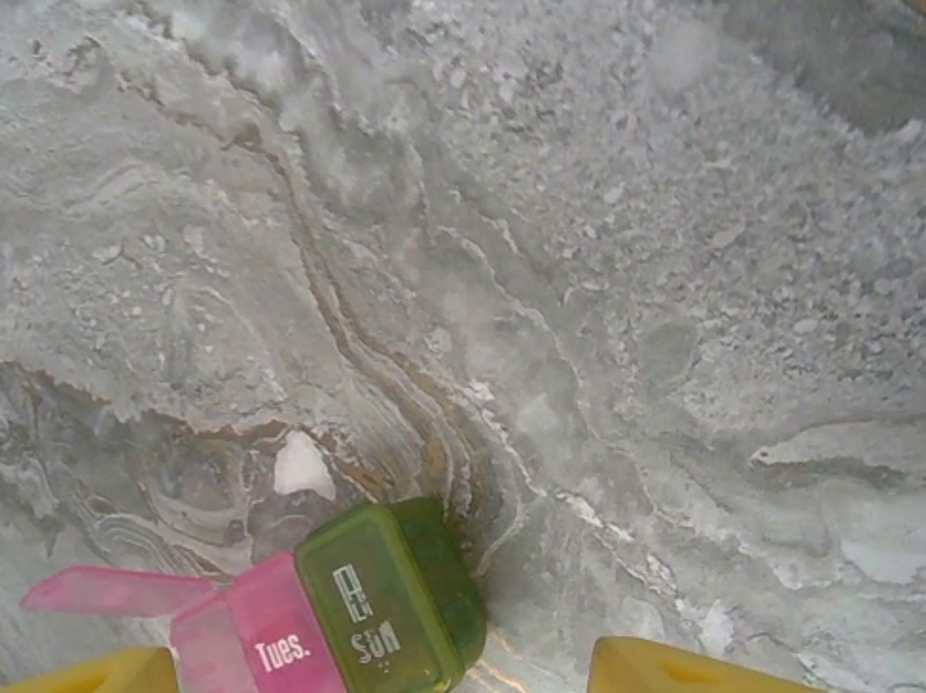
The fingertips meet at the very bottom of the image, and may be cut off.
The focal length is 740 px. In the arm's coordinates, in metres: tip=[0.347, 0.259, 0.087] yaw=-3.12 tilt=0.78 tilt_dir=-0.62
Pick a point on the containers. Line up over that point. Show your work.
Containers: pixel (336, 635)
Going straight down, the gripper lands at: (600, 566)
Offset right in the picture ≈ -0.048 m
Offset up in the picture ≈ -0.016 m
Picture right, in the arm's axes = (cos(yaw), sin(yaw)) = (cos(-3.12), sin(-3.12)) = (-1.000, -0.022)
Picture up, in the arm's axes = (-sin(yaw), cos(yaw)) = (0.022, -1.000)
Move = offset right × picture right + offset up × picture up = -0.048 × (-1.000, -0.022) + (-0.016) × (0.022, -1.000) = (0.048, 0.017) m
Target = tip + move = (0.347, 0.259) + (0.048, 0.017) = (0.395, 0.276) m
Distance to move = √(0.048² + 0.017²) = 0.051 m
Lined up before the move (within 0.02 m)? 0.051 ≥ 0.02, so no
